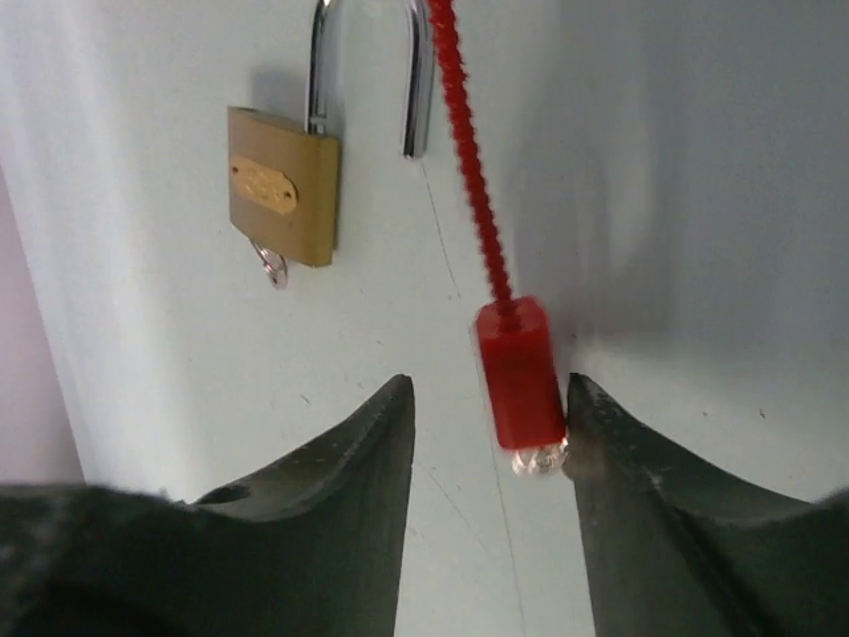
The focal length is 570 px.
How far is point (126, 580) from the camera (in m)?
0.037
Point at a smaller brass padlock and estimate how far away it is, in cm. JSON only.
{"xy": [284, 159], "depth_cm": 21.3}
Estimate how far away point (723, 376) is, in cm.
13.6
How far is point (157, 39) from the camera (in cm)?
29.8
